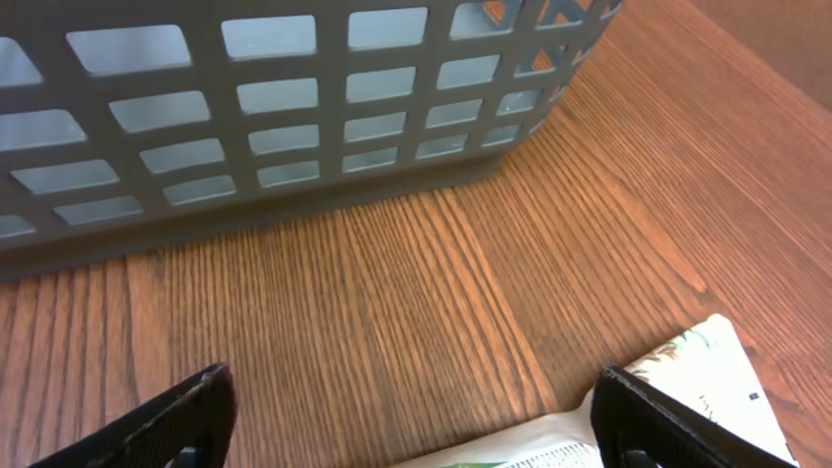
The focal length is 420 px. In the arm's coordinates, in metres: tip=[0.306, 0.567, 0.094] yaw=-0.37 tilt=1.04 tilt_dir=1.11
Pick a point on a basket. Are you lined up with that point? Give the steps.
Basket: at (209, 117)
Spot straight below the gripper: (376, 449)
Offset right in the image ≈ -0.069 m
Offset up in the image ≈ 0.088 m
Image right, in the arm's axes = (cos(yaw), sin(yaw)) = (cos(-0.37), sin(-0.37)) = (0.932, -0.362)
Image up, in the arm's axes = (-sin(yaw), cos(yaw)) = (0.362, 0.932)
Move = offset right · image right + offset up · image up = -0.069 · (0.932, -0.362) + 0.088 · (0.362, 0.932) = (-0.032, 0.107) m
New position = tip + move = (0.306, 0.567) + (-0.032, 0.107) = (0.274, 0.674) m
Length of the move = √((-0.032)² + 0.107²) = 0.112 m
Lined up (within 0.02 m)? 0.112 ≥ 0.02, so no
